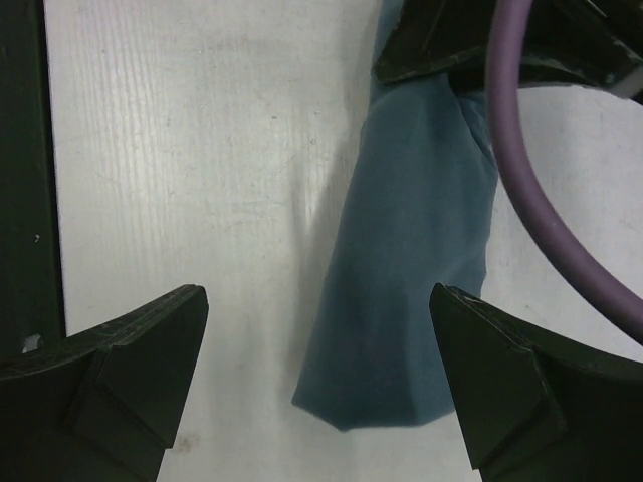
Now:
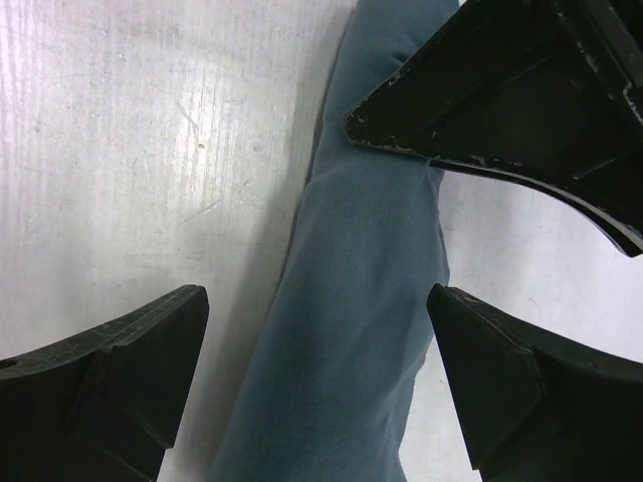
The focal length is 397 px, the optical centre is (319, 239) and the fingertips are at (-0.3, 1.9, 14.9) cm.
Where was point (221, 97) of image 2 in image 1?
[284, 79]
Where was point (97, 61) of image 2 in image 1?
[199, 72]
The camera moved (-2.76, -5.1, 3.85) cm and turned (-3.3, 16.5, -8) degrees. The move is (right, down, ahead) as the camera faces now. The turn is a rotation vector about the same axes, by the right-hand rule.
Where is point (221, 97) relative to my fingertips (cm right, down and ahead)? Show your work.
Match in image 1: (284, 79)
Lens distortion: small
Without the rotation = (284, 79) rotated by (3.3, -16.5, 8) degrees = (187, 28)
Shift in y = 28 - 97 = -69 px
Pixels from centre = 28 - 239 = -211 px
Depth = (focal length * move down - pixels from centre * move ahead) / shift = (397 * (-5.1) - (-211) * 3.85) / (-69) = (-2024.7 - (-812.35)) / (-69) = -1212.35 / (-69) = 17.6 cm
Right of the camera = (x - centre x) * depth / focal length = (221 - 319) * 17.6 / 397 = -4.3 cm
Down from the camera = (y - centre y) * depth / focal length = (97 - 239) * 17.6 / 397 = -6.3 cm
Offset = (right, down, depth) - fingertips = (-4.3, -6.3, 17.6) - (-0.3, 1.9, 14.9) = (-4.0, -8.2, 2.7) cm
Between the fingers? no
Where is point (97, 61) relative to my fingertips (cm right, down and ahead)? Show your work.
Match in image 1: (199, 72)
Lens distortion: small
Without the rotation = (199, 72) rotated by (3.3, -16.5, 8) degrees = (85, -8)
Shift in y = -8 - 61 = -69 px
Pixels from centre = -8 - 239 = -247 px
Depth = (focal length * move down - pixels from centre * move ahead) / shift = (397 * (-5.1) - (-247) * 3.85) / (-69) = (-2024.7 - (-950.95)) / (-69) = -1073.75 / (-69) = 15.6 cm
Right of the camera ≈ -8.9 cm
Down from the camera ≈ -7.1 cm
Offset = (right, down, depth) - fingertips = (-8.9, -7.1, 15.6) - (-0.3, 1.9, 14.9) = (-8.6, -9.0, 0.7) cm
Between the fingers? no
